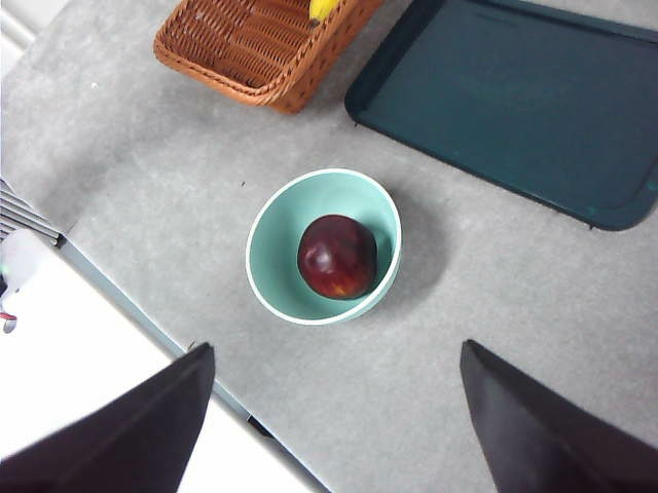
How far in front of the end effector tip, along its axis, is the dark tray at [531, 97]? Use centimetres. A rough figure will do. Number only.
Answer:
29
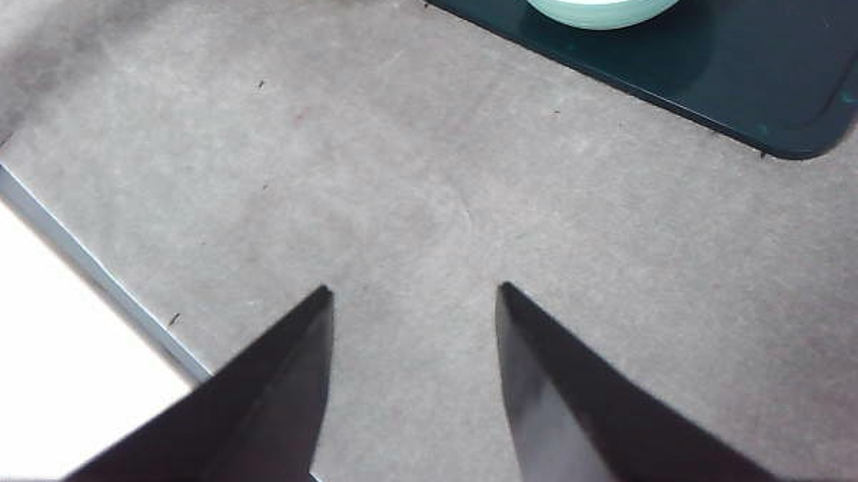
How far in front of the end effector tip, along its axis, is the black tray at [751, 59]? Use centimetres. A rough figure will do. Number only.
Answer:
23
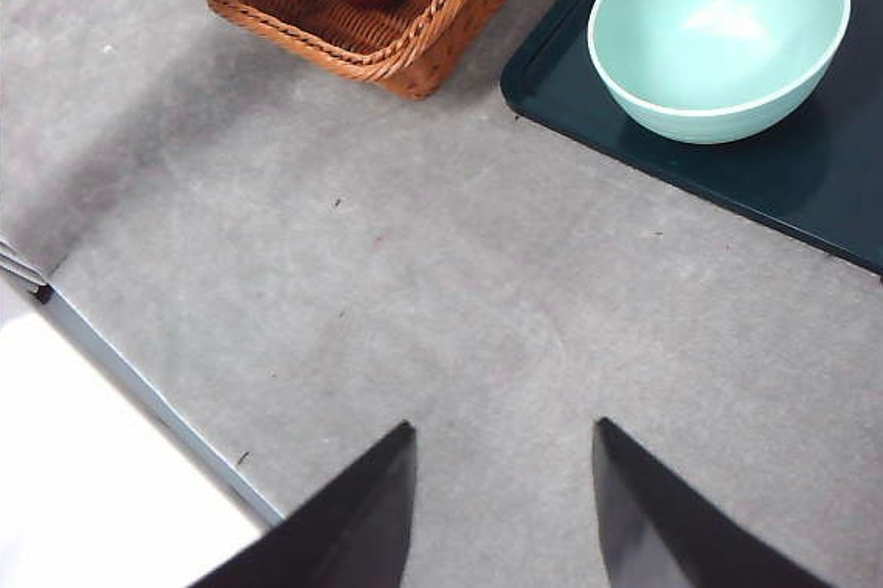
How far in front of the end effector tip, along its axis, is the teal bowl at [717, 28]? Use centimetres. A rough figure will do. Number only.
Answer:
31
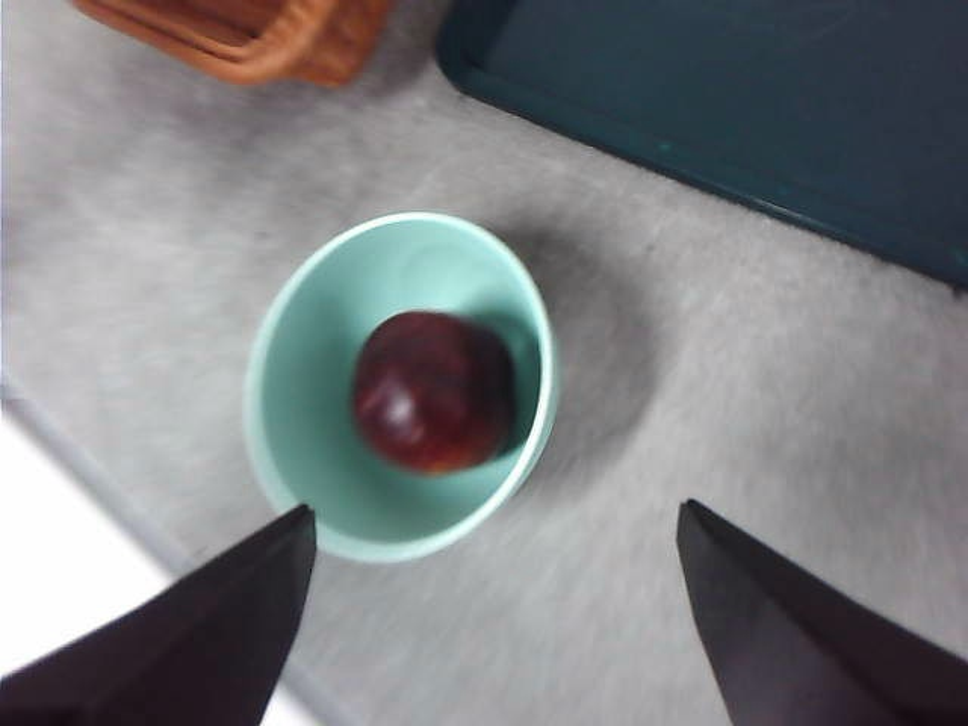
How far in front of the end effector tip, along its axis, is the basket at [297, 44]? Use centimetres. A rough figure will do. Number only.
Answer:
21
